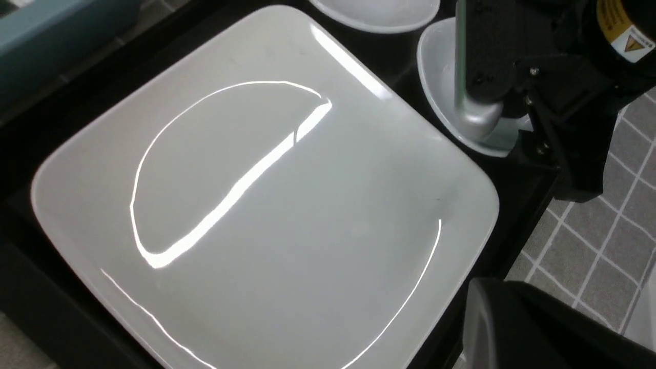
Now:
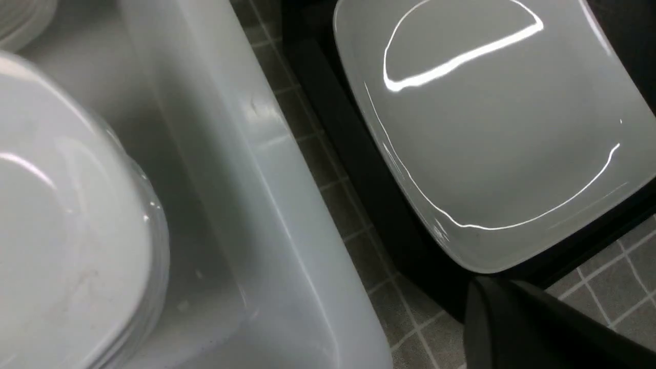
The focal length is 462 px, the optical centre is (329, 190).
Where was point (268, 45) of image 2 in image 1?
out of view
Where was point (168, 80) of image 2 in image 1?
out of view
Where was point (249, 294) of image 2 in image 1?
out of view
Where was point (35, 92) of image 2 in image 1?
out of view
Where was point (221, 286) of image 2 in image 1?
out of view
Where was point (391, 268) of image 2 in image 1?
out of view
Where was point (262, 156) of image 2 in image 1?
out of view
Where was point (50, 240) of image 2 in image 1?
out of view
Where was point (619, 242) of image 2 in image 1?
hidden
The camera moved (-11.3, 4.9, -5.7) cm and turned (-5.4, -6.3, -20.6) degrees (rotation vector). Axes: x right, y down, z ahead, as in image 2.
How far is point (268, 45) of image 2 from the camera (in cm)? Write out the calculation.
Same point in image 1: out of view, so can't triangulate
Depth by eye ≈ 33.4 cm
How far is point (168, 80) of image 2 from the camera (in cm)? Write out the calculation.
Same point in image 1: out of view, so can't triangulate
Depth by eye ≈ 25.6 cm
